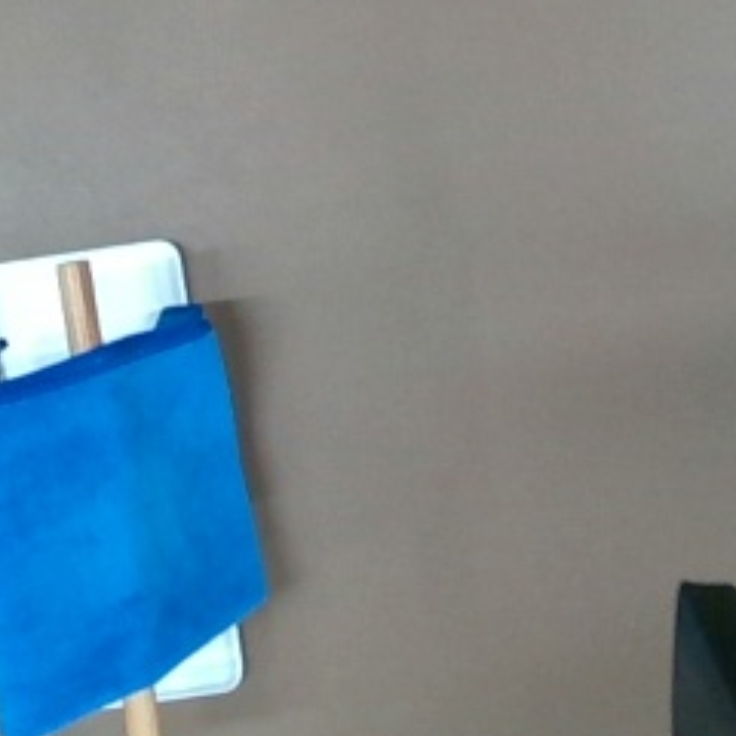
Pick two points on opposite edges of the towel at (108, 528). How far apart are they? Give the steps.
True size ≈ 15.1 cm
Endpoints: (75, 357), (139, 689)
Size in pixels = √((139 - 75)² + (689 - 357)²) = 338 px
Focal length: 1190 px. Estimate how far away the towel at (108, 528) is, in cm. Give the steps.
Distance = focal length × true size / size in pixels = 1190 × 15.1 / 338 = 53.2 cm
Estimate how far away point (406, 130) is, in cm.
63.4
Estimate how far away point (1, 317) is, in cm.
61.4
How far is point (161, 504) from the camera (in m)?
0.547
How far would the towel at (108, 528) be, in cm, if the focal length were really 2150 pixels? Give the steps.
Distance = focal length × true size / size in pixels = 2150 × 15.1 / 338 = 96.1 cm
